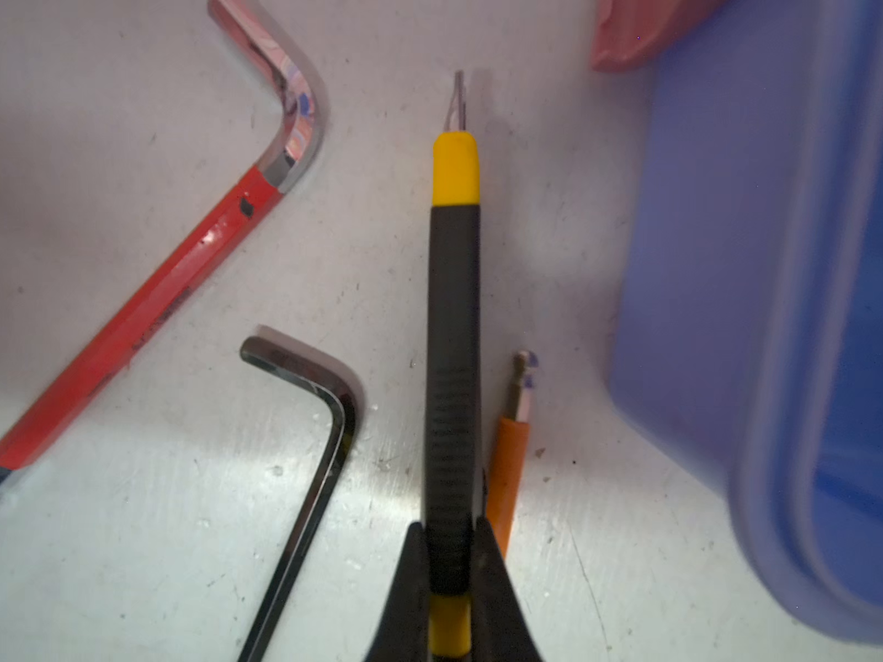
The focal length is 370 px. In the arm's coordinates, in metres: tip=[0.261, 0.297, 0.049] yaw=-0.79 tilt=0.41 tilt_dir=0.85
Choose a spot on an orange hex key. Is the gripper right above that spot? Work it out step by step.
Orange hex key: at (509, 476)
Spot straight below the gripper: (441, 542)
Gap right in the image ~ 0.021 m
Gap up in the image ~ 0.003 m
Image right, in the arm's axes = (cos(yaw), sin(yaw)) = (cos(-0.79), sin(-0.79)) = (0.704, -0.710)
Image up, in the arm's axes = (-sin(yaw), cos(yaw)) = (0.710, 0.704)
Move = gap right * image right + gap up * image up = 0.021 * (0.704, -0.710) + 0.003 * (0.710, 0.704) = (0.017, -0.013) m
Target = tip + move = (0.261, 0.297) + (0.017, -0.013) = (0.278, 0.284) m
Length of the move = sqrt(0.017**2 + (-0.013)**2) = 0.021 m
Lined up (within 0.02 m)? 0.021 >= 0.02, so no
